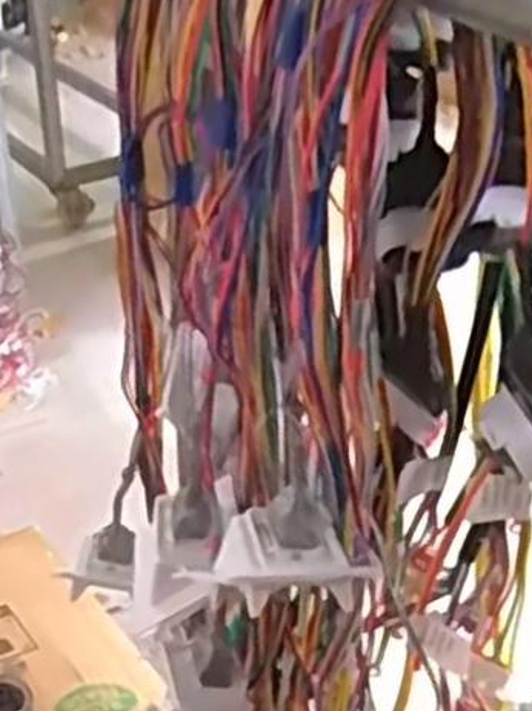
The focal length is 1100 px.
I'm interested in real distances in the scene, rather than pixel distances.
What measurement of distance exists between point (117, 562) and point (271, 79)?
0.286 m

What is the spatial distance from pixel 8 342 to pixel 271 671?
1800 mm

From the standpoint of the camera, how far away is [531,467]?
0.412 metres

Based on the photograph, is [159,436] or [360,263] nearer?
[360,263]

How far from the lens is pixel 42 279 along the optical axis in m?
2.545

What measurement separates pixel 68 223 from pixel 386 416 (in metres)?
2.432

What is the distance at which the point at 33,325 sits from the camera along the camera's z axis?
2381 mm

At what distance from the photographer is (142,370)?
0.535m

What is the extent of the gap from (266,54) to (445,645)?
0.241m

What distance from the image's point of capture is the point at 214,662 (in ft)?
1.554

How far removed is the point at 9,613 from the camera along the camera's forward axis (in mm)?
871

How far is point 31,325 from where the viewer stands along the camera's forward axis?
2.386 m

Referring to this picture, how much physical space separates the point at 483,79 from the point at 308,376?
116 millimetres

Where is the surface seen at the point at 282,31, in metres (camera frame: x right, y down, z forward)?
(0.005, -0.103, 0.373)

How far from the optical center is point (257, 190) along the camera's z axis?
1.345 feet

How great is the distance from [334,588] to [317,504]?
3.2 cm

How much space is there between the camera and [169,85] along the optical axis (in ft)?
1.496

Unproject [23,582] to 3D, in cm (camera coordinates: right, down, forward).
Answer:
(-20.2, 18.9, 89.6)

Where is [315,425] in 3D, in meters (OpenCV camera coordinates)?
(0.019, 0.027, 0.422)
